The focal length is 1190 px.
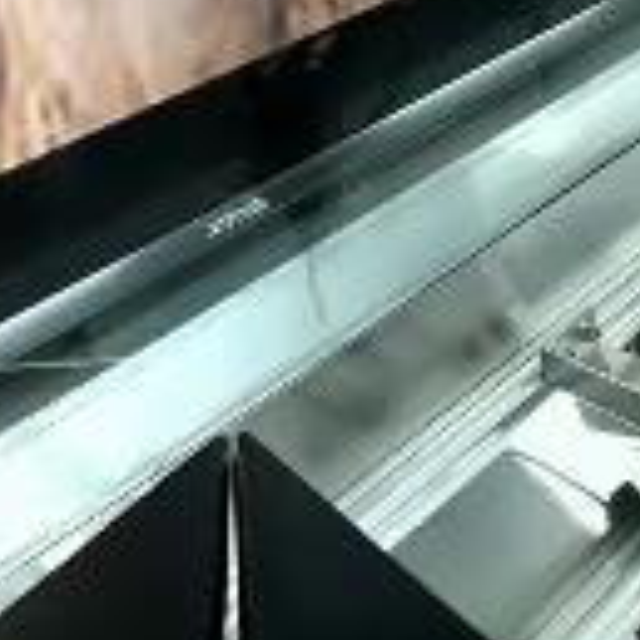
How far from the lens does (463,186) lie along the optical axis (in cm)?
48.6

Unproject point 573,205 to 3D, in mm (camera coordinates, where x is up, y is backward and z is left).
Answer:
(51, -543, -113)

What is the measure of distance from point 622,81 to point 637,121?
0.02 m

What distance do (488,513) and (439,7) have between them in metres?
0.21

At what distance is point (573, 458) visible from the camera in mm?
549

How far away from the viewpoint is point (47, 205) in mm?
370

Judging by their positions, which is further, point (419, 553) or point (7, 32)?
point (419, 553)

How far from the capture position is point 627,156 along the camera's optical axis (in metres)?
0.57

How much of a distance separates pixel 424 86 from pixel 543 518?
0.20 meters

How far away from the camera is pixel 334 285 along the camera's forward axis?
0.44 meters

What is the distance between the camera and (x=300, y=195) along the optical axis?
444mm

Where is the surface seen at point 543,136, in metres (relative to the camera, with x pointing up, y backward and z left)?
(0.079, -0.522, -0.096)

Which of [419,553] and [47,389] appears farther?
[419,553]

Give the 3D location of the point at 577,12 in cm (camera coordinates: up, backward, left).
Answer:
(14.4, -56.6, -12.0)

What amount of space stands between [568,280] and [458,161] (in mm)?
99

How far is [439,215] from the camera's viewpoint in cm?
47.8

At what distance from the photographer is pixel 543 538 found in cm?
54.2

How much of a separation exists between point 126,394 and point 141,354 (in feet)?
0.04

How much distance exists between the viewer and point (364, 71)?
469mm

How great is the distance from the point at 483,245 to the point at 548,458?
0.10 metres

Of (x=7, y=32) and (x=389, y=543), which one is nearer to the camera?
(x=7, y=32)
